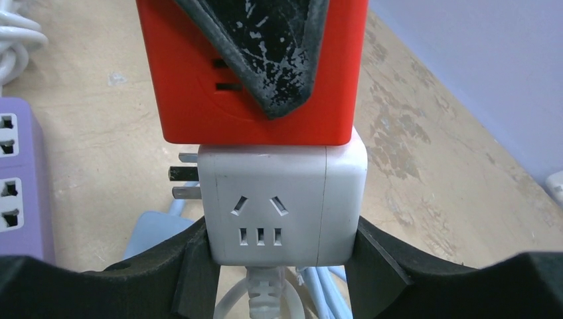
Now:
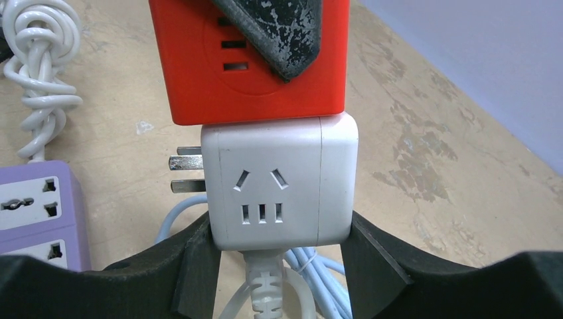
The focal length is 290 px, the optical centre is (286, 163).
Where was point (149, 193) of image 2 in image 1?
[119, 145]
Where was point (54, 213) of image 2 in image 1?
[10, 151]
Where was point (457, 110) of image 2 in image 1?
[433, 98]
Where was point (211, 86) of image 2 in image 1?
moved
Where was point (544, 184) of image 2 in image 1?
[506, 172]
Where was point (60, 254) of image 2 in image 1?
[15, 193]
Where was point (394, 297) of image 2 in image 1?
on the gripper
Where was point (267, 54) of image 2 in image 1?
moved
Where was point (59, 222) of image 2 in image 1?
[15, 160]
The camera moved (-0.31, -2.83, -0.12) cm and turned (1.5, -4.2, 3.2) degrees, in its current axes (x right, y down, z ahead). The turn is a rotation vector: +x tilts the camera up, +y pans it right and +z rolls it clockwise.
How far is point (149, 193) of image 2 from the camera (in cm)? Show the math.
Match in image 1: (119, 145)
Lens distortion: small
Without the rotation = (119, 145) rotated by (-1.5, 4.2, -3.2) degrees = (146, 162)
Shift in y = 162 - 193 = -31 px
Pixels from centre = 162 - 163 = -1 px
Depth = (focal length · move down - pixels from centre · move ahead) / shift = (290 · (-2.83) - (-1) · (-0.12)) / (-31) = (-820.7 - 0.12) / (-31) = -820.82 / (-31) = 26.5 cm
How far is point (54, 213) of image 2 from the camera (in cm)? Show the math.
Match in image 1: (10, 151)
Lens distortion: small
Without the rotation = (10, 151) rotated by (-1.5, 4.2, -3.2) degrees = (48, 173)
Shift in y = 173 - 213 = -40 px
Pixels from centre = 173 - 163 = 10 px
Depth = (focal length · move down - pixels from centre · move ahead) / shift = (290 · (-2.83) - 10 · (-0.12)) / (-40) = (-820.7 - (-1.2)) / (-40) = -819.5 / (-40) = 20.5 cm
